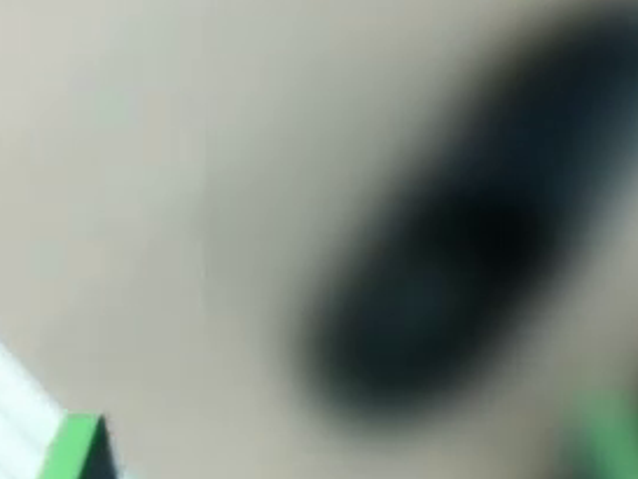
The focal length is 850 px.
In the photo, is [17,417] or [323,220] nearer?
[323,220]

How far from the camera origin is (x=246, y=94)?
421 mm

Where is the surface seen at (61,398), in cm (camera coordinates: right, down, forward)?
(-13.2, 8.3, 41.9)

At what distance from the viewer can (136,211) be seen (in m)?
0.420

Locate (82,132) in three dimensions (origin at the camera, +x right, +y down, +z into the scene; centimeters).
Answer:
(-12.0, -5.4, 41.9)

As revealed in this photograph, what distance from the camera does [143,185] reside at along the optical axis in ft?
1.378

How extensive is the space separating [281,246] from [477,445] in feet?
0.471

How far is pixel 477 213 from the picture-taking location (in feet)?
1.392

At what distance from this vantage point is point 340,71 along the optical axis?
42.2 centimetres

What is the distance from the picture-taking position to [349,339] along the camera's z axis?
422mm

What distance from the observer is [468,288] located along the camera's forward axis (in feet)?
1.391

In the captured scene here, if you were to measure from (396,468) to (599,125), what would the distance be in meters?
0.207

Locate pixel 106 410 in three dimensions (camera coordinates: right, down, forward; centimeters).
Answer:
(-10.8, 8.8, 42.0)

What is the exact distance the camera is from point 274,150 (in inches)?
16.60

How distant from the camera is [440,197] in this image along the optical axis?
1.390 ft

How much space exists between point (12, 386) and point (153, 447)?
7.12 inches

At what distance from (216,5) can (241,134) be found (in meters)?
0.068

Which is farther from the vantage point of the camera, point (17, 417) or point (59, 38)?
point (17, 417)

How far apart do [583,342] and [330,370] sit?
0.432 feet

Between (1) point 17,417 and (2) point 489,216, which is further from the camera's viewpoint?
(1) point 17,417

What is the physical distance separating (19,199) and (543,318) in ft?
0.903
